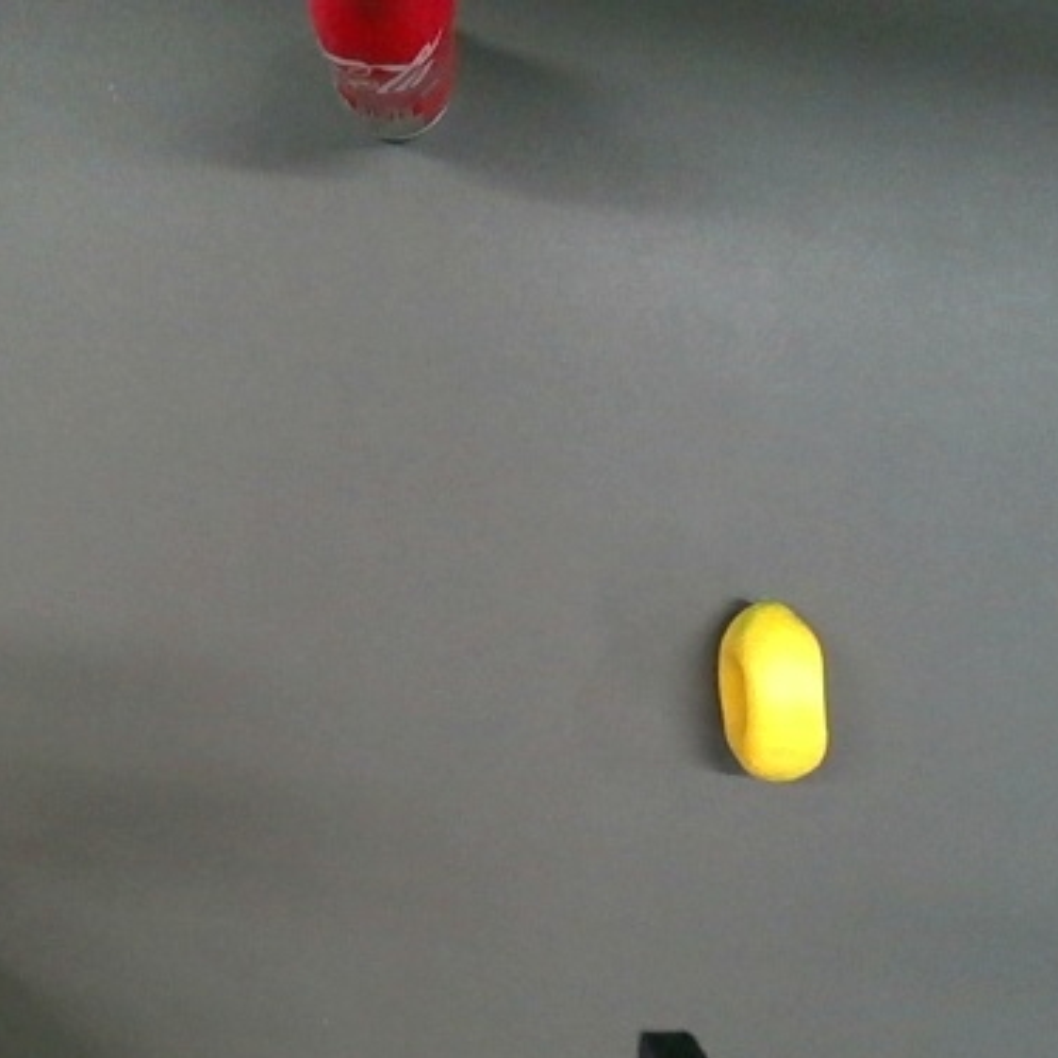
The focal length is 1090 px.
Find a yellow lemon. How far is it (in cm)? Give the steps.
Position in the image: (770, 657)
Opposite edges: (766, 604), (778, 779)
Apparent span = sqrt((778 - 766)^2 + (779 - 604)^2) = 175 px
Physical span: about 8.2 cm
Distance = focal length * physical span / apparent span = 1090 * 8.2 / 175 = 51.1 cm
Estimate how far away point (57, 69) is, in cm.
48.5
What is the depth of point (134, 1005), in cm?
60.7
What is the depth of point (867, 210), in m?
0.49
